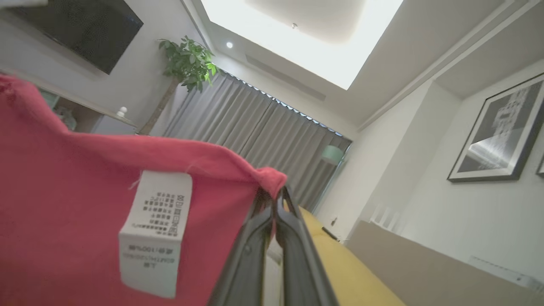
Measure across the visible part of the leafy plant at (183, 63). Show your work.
True size ≈ 59.4 cm
Edges: (174, 77), (198, 43)
Size in the image = √((198 − 174)² + (77 − 43)²) = 42 px
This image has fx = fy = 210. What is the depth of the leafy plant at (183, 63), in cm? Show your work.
Distance = focal length × true size / size in the image = 210 × 59.4 / 42 = 297.0 cm
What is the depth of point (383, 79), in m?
2.250
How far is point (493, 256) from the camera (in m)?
0.788
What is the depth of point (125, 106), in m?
2.740
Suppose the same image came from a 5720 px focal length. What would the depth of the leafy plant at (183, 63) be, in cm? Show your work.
Distance = focal length × true size / size in the image = 5720 × 59.4 / 42 = 8089.7 cm
